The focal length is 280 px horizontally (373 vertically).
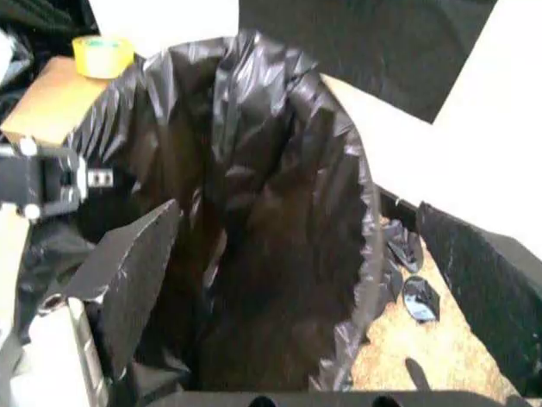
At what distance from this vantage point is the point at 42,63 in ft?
1.95

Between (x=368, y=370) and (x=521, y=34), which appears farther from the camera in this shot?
(x=368, y=370)

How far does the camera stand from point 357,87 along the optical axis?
15.88 inches

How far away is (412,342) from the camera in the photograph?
1.613 ft

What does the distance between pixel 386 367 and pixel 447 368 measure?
0.10 meters

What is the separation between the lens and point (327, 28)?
0.38 meters

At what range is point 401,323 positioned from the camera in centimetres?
50.6

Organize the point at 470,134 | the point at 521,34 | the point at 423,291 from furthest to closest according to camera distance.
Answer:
1. the point at 423,291
2. the point at 470,134
3. the point at 521,34

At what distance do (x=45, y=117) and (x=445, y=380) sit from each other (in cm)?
81.7

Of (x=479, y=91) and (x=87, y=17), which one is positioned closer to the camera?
(x=479, y=91)

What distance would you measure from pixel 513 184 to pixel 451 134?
10.2 cm

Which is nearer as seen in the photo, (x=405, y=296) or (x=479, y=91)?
(x=479, y=91)

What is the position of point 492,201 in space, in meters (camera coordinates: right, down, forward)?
(0.339, -0.002, 0.428)

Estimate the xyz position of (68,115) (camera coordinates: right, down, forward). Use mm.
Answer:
(-403, -131, 547)

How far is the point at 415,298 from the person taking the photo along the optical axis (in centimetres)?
52.2

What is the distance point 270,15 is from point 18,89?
543 millimetres

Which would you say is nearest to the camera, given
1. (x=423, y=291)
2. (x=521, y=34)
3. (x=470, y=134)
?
(x=521, y=34)

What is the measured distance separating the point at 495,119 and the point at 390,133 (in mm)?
134

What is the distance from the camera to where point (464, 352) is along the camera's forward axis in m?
0.48

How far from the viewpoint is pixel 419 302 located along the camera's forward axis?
51.9cm

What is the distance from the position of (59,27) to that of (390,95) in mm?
684

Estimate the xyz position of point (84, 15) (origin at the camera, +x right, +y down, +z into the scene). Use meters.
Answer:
(-0.433, -0.328, 0.639)

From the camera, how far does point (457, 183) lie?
1.445 feet
